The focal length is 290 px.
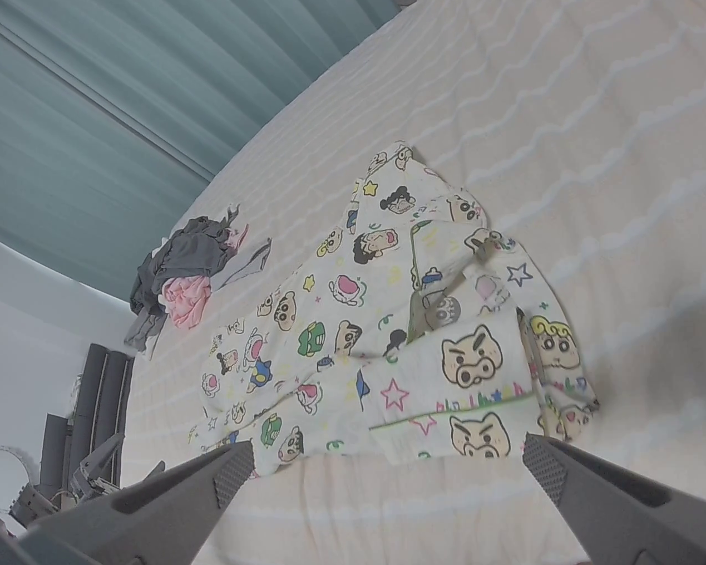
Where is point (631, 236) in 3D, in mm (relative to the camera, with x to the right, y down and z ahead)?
(240, -44, 181)

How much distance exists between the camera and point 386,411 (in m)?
0.233

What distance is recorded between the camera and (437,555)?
0.180 meters

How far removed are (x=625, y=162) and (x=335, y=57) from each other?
149.5 cm

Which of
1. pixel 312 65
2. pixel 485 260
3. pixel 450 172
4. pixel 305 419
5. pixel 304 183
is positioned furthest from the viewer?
pixel 312 65

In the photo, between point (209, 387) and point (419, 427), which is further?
point (209, 387)

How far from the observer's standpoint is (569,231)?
0.728 ft

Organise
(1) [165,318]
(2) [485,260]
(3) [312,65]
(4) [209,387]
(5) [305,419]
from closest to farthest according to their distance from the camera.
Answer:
(2) [485,260] < (5) [305,419] < (4) [209,387] < (1) [165,318] < (3) [312,65]

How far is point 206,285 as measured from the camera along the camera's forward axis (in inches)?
27.21

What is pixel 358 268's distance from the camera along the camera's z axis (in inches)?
14.68

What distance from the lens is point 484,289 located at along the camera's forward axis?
0.241 meters

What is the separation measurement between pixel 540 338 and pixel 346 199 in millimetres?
375

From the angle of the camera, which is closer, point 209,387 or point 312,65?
point 209,387

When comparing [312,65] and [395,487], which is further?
[312,65]

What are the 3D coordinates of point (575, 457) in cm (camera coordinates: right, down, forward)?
(5.9, 4.7, 5.6)

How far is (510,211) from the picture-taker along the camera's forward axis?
0.909ft

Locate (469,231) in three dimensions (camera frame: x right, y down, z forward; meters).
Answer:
(0.107, -0.048, 0.249)

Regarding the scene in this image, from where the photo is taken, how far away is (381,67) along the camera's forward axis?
0.687 metres

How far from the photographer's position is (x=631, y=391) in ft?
0.470

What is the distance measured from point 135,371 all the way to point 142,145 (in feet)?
4.047

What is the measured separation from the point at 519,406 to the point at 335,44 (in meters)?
1.633

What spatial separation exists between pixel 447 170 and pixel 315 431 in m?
0.358

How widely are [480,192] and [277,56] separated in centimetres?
143.2
